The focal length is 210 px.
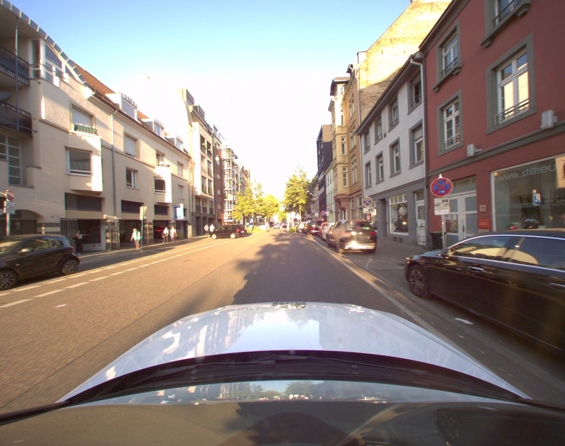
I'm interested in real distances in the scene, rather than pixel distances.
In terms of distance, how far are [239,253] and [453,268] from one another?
9.64 m

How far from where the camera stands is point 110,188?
15.5 meters

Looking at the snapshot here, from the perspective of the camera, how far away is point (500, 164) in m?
6.86

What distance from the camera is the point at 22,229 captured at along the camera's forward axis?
11.5m

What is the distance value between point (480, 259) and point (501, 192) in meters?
6.47

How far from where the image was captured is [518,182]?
24.5 ft

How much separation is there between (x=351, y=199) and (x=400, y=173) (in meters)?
10.9

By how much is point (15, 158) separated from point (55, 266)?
8.90m

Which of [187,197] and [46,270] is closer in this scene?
[46,270]

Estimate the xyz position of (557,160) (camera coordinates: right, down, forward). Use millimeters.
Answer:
(7771, -1726, 6070)

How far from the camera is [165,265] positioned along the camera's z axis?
8862mm

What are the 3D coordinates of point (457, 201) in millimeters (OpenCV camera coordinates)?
(7303, -852, 9020)

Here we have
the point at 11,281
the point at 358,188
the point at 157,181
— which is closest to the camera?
the point at 11,281

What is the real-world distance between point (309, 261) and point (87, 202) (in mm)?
17348

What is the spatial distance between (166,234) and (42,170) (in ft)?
33.7

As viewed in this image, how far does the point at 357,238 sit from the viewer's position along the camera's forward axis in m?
9.82

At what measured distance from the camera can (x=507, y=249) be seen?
2748 millimetres

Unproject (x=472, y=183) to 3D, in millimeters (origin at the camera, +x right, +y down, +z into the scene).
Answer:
(7322, -1471, 8299)

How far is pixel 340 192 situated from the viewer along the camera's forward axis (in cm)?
2441

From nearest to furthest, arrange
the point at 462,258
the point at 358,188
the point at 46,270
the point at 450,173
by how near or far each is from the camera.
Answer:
the point at 462,258 → the point at 46,270 → the point at 450,173 → the point at 358,188

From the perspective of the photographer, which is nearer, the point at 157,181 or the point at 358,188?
the point at 358,188

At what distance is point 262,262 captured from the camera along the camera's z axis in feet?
27.3

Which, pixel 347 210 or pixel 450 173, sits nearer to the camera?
pixel 450 173
